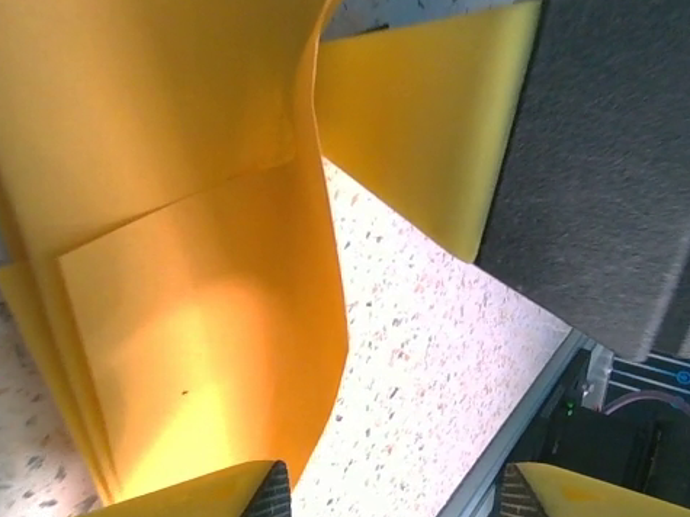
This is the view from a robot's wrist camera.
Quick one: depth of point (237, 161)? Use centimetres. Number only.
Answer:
11.1
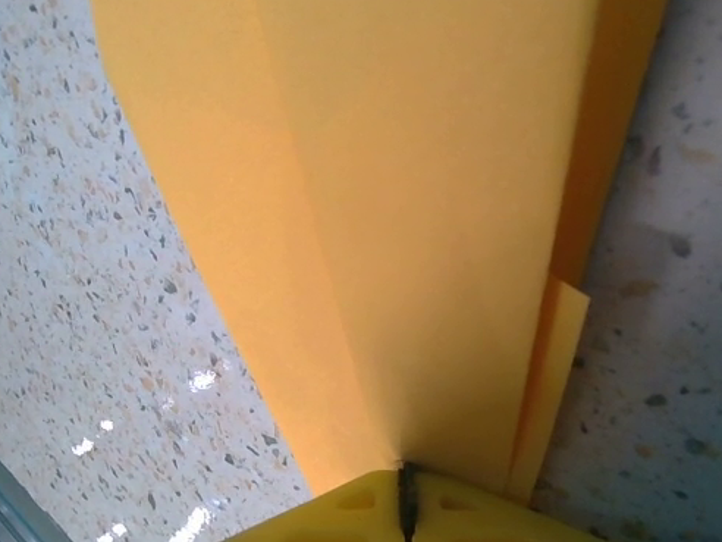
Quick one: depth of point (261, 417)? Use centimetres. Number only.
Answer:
11.5
